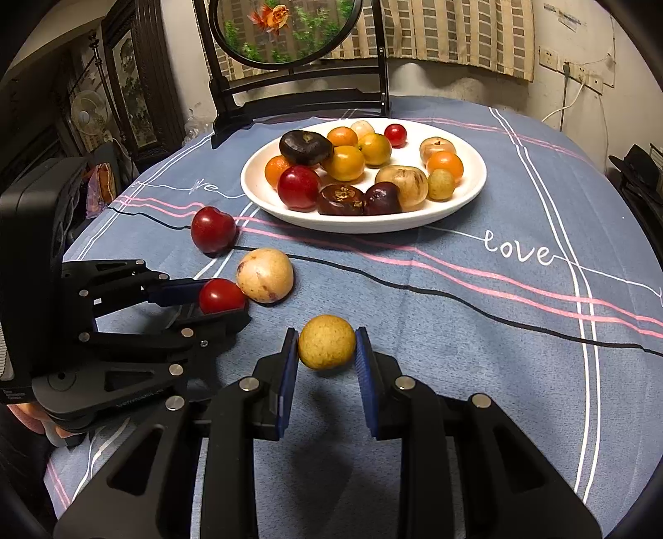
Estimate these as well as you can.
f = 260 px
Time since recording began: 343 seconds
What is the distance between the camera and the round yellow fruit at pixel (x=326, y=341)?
10.9 centimetres.
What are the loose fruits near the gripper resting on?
They are on a table covered with a cloth decorated with lines and lettering.
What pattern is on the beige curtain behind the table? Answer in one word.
Checkered
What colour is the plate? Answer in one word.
White
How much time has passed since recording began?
343 seconds have passed since recording began.
